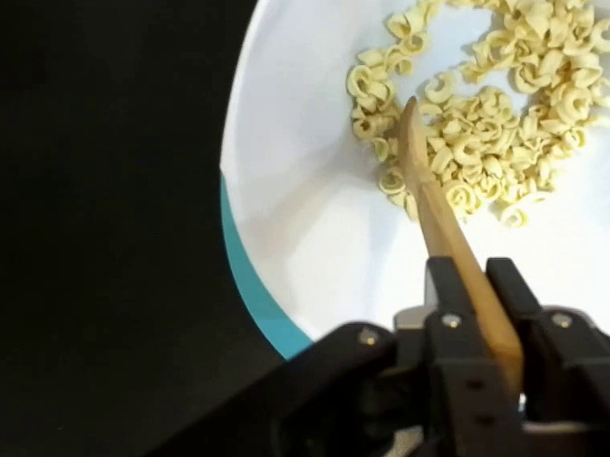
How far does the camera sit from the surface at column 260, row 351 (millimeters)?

492

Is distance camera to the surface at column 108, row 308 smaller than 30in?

Yes.

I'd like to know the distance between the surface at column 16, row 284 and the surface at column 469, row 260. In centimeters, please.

40.5

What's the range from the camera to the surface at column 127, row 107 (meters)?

0.414

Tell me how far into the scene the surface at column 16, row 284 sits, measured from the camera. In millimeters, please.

469

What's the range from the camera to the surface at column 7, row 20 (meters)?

0.394

